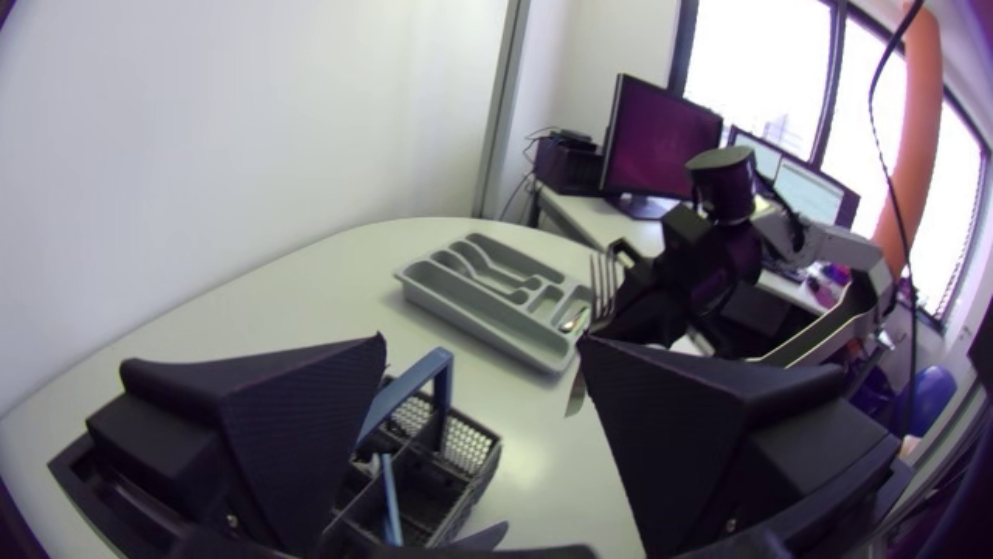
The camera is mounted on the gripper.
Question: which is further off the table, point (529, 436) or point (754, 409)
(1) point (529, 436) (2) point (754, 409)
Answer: (2) point (754, 409)

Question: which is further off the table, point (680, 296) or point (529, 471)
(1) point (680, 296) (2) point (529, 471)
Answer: (1) point (680, 296)

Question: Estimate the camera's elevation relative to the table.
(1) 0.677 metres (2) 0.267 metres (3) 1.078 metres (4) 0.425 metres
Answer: (4) 0.425 metres

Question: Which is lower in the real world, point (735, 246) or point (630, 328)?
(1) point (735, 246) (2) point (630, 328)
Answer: (2) point (630, 328)

